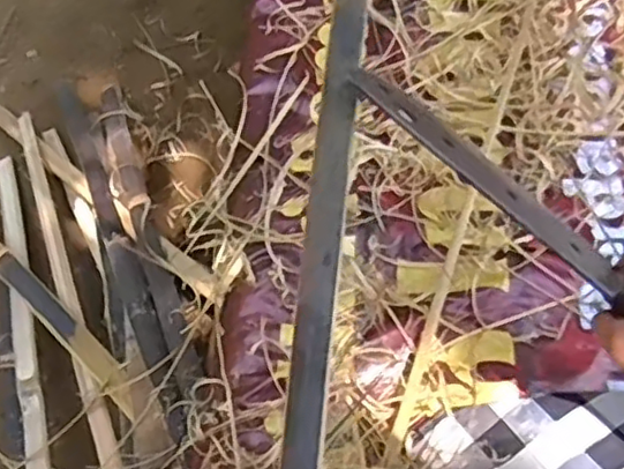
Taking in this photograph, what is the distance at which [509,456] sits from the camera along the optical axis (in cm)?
58.3

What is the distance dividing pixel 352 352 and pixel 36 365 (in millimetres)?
569

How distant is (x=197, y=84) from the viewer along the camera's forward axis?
1.321m

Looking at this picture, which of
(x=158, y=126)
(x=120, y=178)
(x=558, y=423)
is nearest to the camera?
(x=558, y=423)

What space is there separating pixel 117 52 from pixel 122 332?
24.81 inches

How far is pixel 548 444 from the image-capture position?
1.872 ft

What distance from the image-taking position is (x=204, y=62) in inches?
52.93

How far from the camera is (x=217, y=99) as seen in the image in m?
1.308

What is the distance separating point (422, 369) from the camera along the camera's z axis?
0.653 meters

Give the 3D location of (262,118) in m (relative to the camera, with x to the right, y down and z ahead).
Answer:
(-0.054, -0.124, 0.791)

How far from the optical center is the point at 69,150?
122.8 cm

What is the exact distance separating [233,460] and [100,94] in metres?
0.874

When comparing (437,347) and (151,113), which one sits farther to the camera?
(151,113)

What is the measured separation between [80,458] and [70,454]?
1.4 cm

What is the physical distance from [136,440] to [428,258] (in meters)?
0.418

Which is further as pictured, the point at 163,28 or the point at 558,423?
the point at 163,28

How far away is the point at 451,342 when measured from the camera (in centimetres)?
66.2

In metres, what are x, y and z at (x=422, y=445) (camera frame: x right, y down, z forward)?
(0.093, 0.177, 0.614)

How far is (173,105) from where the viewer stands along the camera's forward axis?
130.3cm

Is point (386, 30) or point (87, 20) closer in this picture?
point (386, 30)

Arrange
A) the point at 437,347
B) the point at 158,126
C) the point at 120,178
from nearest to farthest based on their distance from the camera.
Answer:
1. the point at 437,347
2. the point at 120,178
3. the point at 158,126

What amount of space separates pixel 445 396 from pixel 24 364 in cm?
64.6

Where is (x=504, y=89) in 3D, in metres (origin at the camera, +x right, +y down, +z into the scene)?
(0.192, -0.145, 0.758)
